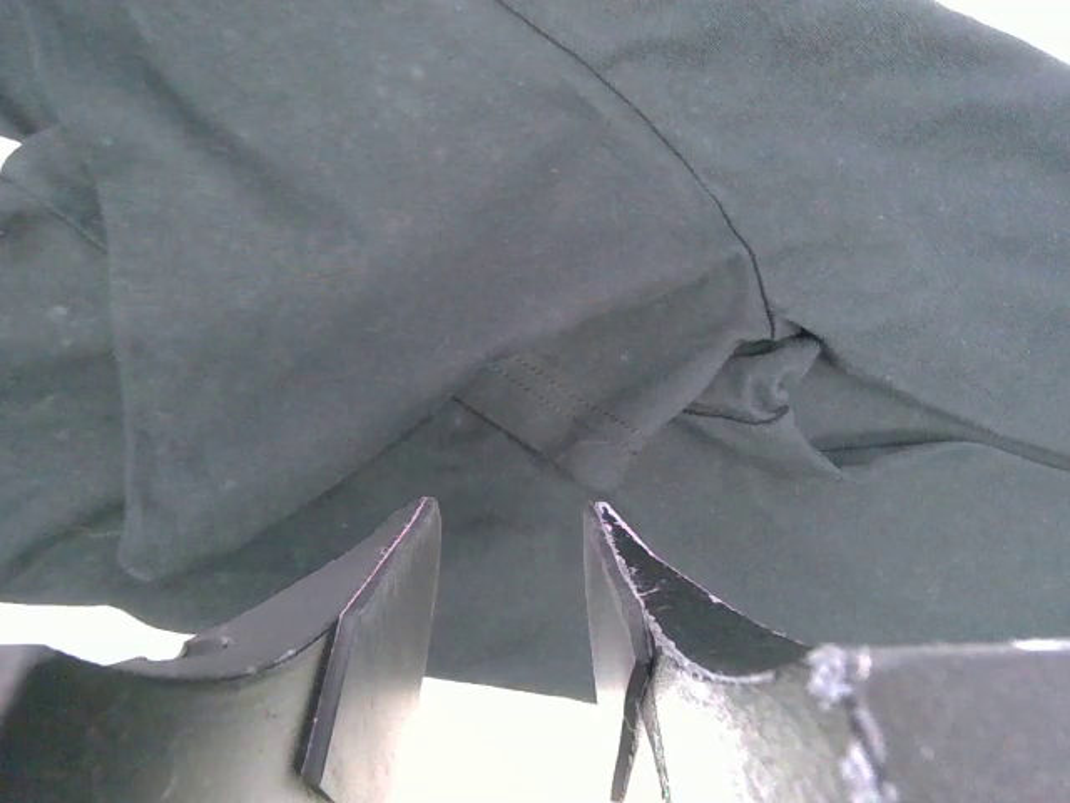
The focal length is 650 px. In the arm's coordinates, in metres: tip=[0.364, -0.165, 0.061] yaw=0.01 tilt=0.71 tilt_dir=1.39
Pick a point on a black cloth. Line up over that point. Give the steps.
Black cloth: at (711, 266)
Going straight down, the gripper lands at: (489, 464)
Offset right in the picture: about 0.069 m
Offset up in the picture: about 0.059 m
Picture right, in the arm's axes = (cos(yaw), sin(yaw)) = (cos(0.01), sin(0.01)) = (1.000, 0.010)
Picture up, in the arm's axes = (-sin(yaw), cos(yaw)) = (-0.010, 1.000)
Move = offset right * picture right + offset up * picture up = 0.069 * (1.000, 0.010) + 0.059 * (-0.010, 1.000) = (0.068, 0.060) m
Goal = tip + move = (0.364, -0.165) + (0.068, 0.060) = (0.432, -0.105) m
Distance to move = sqrt(0.068^2 + 0.060^2) = 0.091 m
Lined up to begin with (within 0.02 m)? 0.091 >= 0.02, so no
